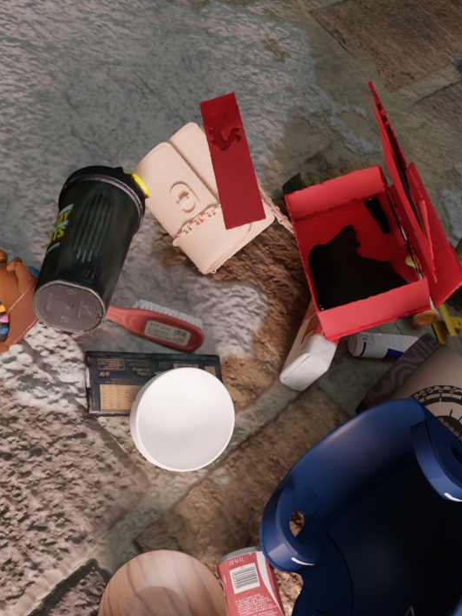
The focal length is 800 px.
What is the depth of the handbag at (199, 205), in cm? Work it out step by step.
Edge pixels: (186, 123), (292, 232)
True size across the view: about 19.5 cm
Apparent size = sqrt((292 - 186)^2 + (232 - 123)^2) = 152 px
Distance from the camera = focal length * true size / apparent size = 800 * 19.5 / 152 = 102.6 cm
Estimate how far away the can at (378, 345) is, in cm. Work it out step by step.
Edge pixels: (347, 338), (413, 344)
True size across the view: about 8.5 cm
Apparent size = sqrt((413 - 347)^2 + (344 - 338)^2) = 66 px
Distance from the camera = focal length * true size / apparent size = 800 * 8.5 / 66 = 103.0 cm
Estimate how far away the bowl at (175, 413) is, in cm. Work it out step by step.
Edge pixels: (129, 419), (235, 419)
True size across the view: about 10.9 cm
Apparent size = 235 - 129 = 106 px
Distance from the camera = focal length * true size / apparent size = 800 * 10.9 / 106 = 82.3 cm
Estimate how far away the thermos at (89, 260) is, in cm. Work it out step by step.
Edge pixels: (115, 167), (59, 330)
True size across the view: about 18.5 cm
Apparent size = sqrt((115 - 59)^2 + (330 - 167)^2) = 172 px
Distance from the camera = focal length * true size / apparent size = 800 * 18.5 / 172 = 86.0 cm
